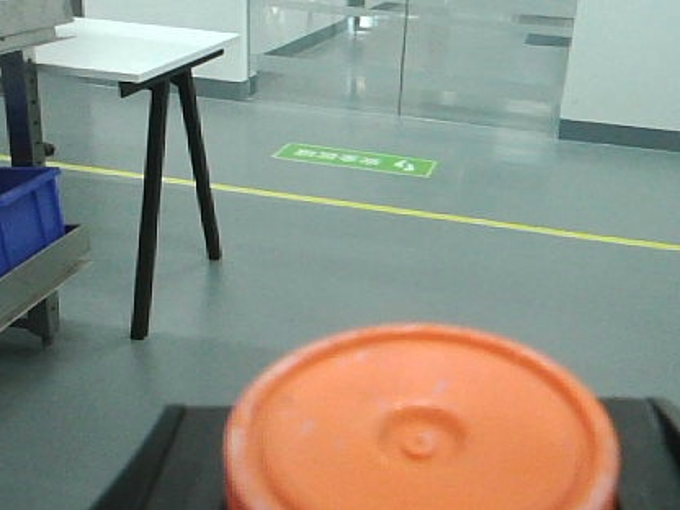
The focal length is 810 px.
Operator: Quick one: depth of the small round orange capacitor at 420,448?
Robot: Around 8.3 cm.
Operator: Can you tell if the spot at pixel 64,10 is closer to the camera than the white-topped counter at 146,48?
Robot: Yes.
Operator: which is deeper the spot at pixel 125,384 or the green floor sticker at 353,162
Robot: The green floor sticker at 353,162.
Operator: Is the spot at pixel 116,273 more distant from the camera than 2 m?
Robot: Yes.
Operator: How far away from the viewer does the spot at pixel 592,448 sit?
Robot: Around 8.3 cm.
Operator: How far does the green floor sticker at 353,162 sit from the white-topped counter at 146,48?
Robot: Around 169.0 cm.
